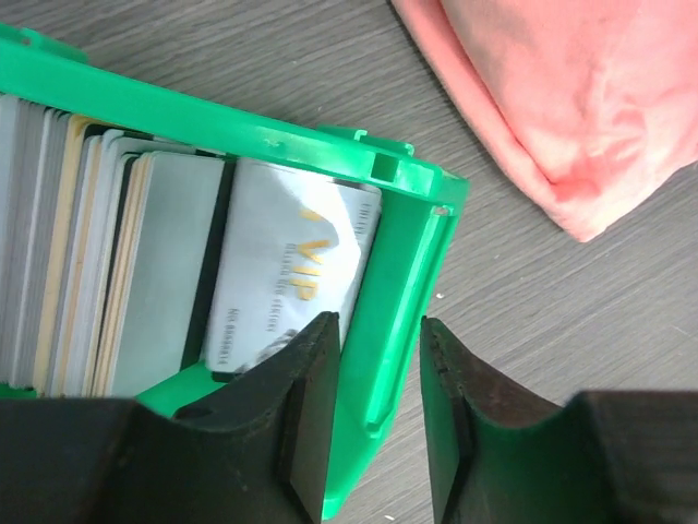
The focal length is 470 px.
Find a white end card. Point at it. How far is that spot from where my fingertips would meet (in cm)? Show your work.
Where the fingertips would meet: at (376, 321), depth ≈ 14.9 cm
White end card: at (287, 274), depth ≈ 18.5 cm
Forward = object depth - fingertip depth = 18.5 - 14.9 = 3.6 cm
Right of the fingertips ≈ -3.6 cm
Down from the fingertips ≈ -1.4 cm
Straight-line distance = sqrt(forward^2 + right^2 + down^2) = sqrt(3.6^2 + (-3.6)^2 + (-1.4)^2) = 5.3 cm
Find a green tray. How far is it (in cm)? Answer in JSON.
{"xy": [251, 135], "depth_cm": 11.3}
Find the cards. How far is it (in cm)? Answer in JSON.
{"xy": [53, 251], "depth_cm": 13.3}
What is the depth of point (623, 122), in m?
0.21
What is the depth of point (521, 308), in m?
0.26
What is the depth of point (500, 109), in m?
0.20
